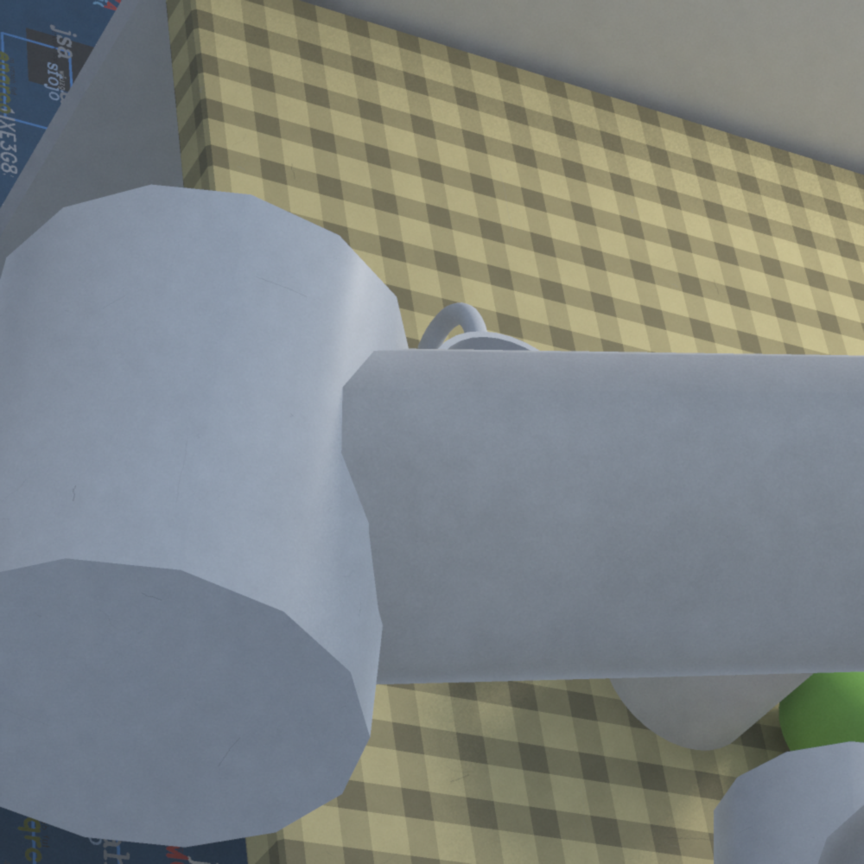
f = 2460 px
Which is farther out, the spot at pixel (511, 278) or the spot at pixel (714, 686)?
The spot at pixel (511, 278).

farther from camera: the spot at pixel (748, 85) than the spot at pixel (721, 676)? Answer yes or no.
Yes.

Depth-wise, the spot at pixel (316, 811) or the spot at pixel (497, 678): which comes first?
The spot at pixel (497, 678).

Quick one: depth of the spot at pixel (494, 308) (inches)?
47.6 inches.

